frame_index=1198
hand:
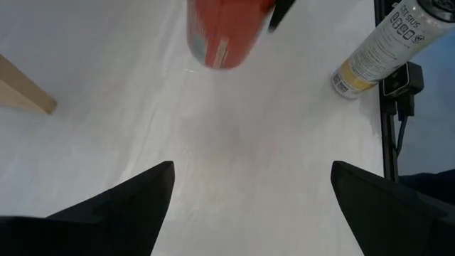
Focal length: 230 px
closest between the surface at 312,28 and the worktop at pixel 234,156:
the worktop at pixel 234,156
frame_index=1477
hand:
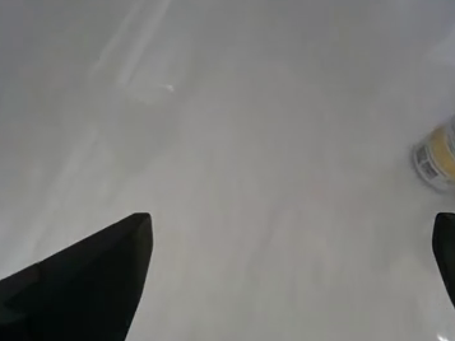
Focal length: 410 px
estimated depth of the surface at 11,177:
30.5 centimeters
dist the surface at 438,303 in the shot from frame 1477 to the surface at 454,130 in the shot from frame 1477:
14.6 centimeters
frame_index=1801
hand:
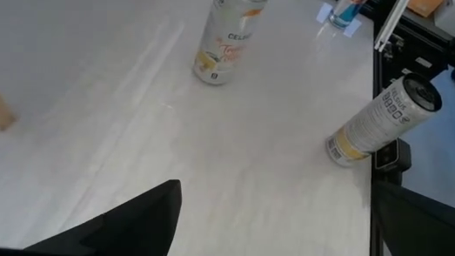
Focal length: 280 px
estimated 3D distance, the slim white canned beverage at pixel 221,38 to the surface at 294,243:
26.7 centimeters
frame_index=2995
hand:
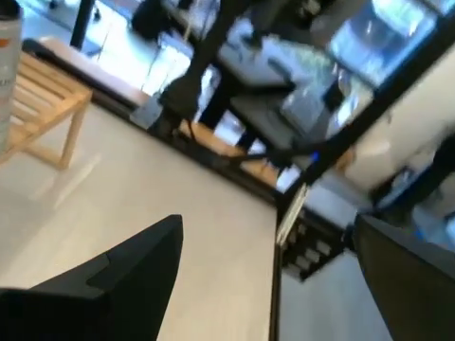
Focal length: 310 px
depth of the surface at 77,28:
216.1 centimeters
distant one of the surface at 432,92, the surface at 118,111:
the surface at 432,92
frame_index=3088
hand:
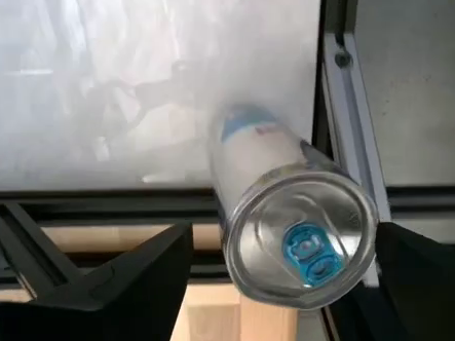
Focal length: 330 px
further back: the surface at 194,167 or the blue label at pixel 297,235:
the surface at 194,167
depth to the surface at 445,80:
69.7 centimeters
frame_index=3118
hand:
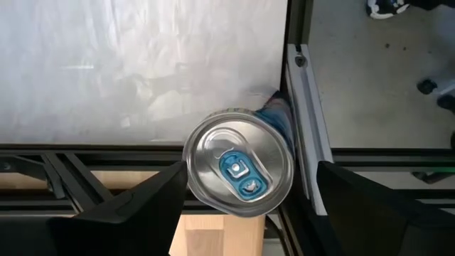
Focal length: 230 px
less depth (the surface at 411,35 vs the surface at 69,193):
the surface at 69,193
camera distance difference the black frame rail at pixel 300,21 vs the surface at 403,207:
14.8 centimeters
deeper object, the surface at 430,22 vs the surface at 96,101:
the surface at 430,22
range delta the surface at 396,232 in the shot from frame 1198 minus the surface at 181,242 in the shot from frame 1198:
-19.1 centimeters
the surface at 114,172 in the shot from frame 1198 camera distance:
27.4 centimeters
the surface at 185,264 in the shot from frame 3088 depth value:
9.7 centimeters
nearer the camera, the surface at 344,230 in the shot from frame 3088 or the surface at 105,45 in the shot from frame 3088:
the surface at 344,230 in the shot from frame 3088
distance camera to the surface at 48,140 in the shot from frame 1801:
31.9 centimeters
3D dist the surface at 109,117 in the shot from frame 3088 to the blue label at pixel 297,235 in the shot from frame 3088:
16.6 centimeters
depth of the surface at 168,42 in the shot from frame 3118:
21.3 centimeters
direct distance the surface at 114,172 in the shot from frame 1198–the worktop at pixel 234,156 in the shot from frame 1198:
14.9 centimeters
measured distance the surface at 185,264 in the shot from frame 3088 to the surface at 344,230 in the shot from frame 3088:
6.0 centimeters
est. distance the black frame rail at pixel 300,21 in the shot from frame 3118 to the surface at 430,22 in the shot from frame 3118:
114.2 centimeters
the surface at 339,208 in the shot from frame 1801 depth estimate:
37.7 centimeters
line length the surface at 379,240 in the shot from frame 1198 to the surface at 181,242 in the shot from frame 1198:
23.0 centimeters
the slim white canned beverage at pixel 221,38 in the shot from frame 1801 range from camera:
35.3 centimeters
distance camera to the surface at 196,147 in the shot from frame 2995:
80.3 centimeters
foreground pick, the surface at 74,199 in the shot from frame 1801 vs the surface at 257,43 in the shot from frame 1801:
the surface at 74,199 in the shot from frame 1801
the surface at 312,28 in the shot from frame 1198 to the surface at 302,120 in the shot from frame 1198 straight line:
18.7 centimeters
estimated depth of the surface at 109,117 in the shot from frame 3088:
23.4 centimeters
